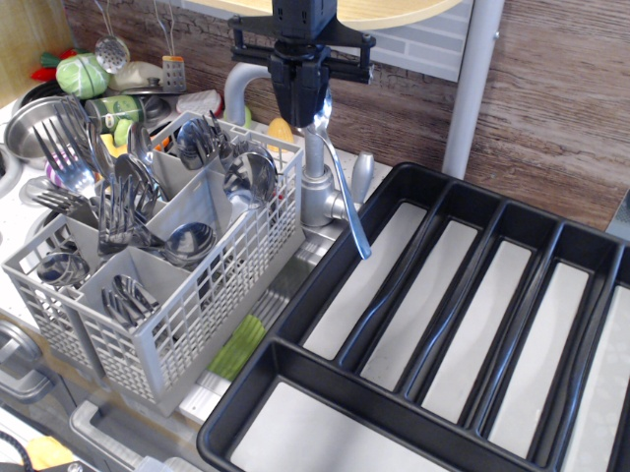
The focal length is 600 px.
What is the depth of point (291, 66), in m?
0.411
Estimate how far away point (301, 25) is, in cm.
38.1
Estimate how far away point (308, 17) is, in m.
0.376
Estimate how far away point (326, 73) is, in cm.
40.5
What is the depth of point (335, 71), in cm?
40.1
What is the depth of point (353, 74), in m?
0.397
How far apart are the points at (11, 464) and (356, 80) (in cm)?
29.4
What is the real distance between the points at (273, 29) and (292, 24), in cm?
2.0
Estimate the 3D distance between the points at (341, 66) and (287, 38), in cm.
3.9
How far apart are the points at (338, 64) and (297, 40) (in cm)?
3.1
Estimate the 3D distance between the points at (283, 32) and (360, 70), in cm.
5.6
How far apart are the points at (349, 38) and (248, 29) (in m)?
0.070
